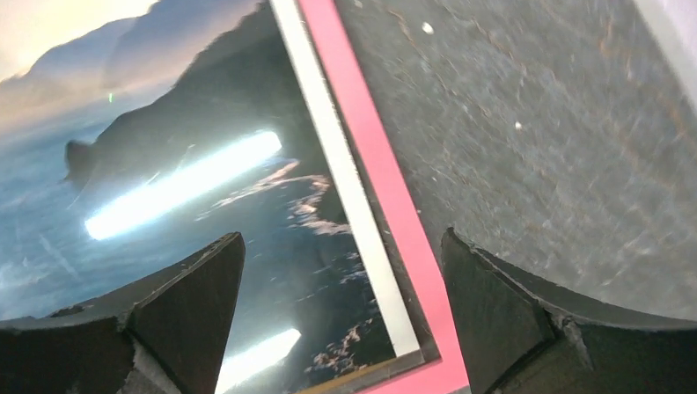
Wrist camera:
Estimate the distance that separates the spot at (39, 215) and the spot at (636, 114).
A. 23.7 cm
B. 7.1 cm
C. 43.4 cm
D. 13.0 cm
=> C.
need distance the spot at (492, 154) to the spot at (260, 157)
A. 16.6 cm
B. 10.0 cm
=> A.
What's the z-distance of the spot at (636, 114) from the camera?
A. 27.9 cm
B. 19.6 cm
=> A.
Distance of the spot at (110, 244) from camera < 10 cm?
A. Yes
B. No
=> B.
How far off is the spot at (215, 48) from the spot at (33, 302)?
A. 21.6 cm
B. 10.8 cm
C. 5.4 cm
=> A.
